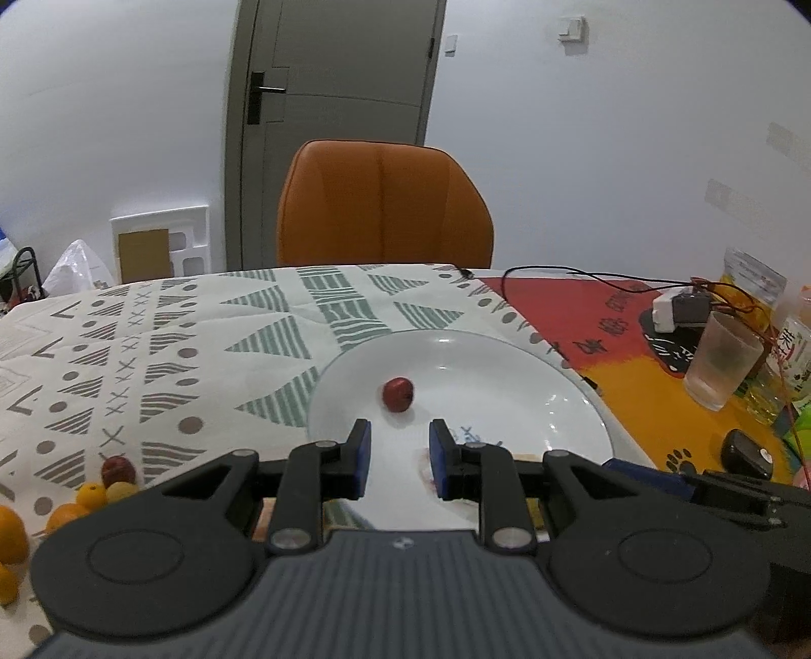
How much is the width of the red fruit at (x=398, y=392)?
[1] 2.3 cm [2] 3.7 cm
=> 1
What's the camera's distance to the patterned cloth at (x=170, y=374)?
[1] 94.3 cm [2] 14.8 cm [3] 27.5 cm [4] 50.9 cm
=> 3
